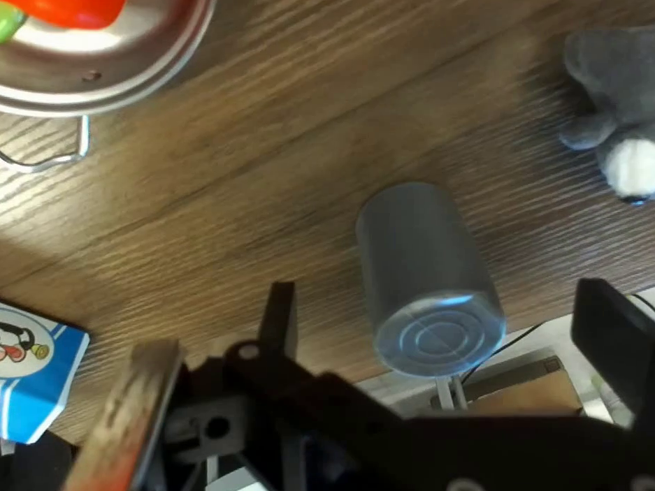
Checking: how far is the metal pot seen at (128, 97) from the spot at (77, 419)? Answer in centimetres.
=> 21.8 cm
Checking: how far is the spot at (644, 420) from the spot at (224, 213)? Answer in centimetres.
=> 15.7 cm
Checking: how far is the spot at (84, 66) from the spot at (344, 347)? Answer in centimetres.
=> 17.0 cm
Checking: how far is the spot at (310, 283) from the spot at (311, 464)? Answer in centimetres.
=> 13.2 cm
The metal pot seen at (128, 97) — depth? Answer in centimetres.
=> 15.0 cm
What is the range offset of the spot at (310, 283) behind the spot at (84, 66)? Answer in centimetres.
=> 7.8 cm
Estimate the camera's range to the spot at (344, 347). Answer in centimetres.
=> 26.0 cm
